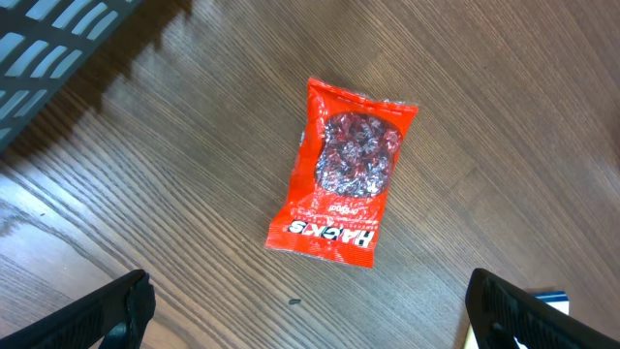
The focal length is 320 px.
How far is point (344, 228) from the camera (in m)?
0.304
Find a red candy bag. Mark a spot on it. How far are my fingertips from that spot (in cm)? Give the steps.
Where the fingertips would meet: pixel (307, 286), depth: about 9.5 cm
Red candy bag: pixel (324, 227), depth: about 30.0 cm
Ahead = object depth - fingertip depth = 30.0 - 9.5 = 20.5 cm
Right of the fingertips: about 1.3 cm
Down from the fingertips: about 1.6 cm
Straight-line distance = sqrt(ahead^2 + right^2 + down^2) = sqrt(20.5^2 + 1.3^2 + 1.6^2) = 20.6 cm
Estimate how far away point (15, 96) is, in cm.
19.1
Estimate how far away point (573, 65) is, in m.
0.342
